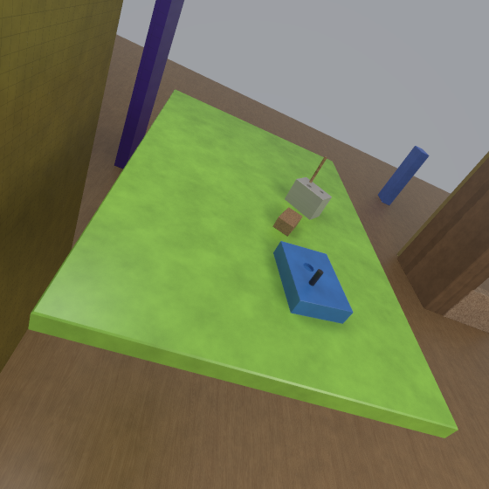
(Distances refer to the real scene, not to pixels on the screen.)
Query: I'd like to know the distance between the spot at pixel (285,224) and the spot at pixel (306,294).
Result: ~19.1 centimeters.
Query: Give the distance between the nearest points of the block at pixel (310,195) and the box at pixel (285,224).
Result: ~6.0 centimeters.
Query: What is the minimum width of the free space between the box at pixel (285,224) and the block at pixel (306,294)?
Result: ~6.3 centimeters.
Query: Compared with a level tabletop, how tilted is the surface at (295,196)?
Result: ~90°.
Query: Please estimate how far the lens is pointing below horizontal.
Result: ~33°.
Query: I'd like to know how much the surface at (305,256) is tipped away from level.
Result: ~0°.
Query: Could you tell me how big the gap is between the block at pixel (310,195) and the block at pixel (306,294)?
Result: ~15.7 centimeters.
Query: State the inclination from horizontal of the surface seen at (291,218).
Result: ~1°.
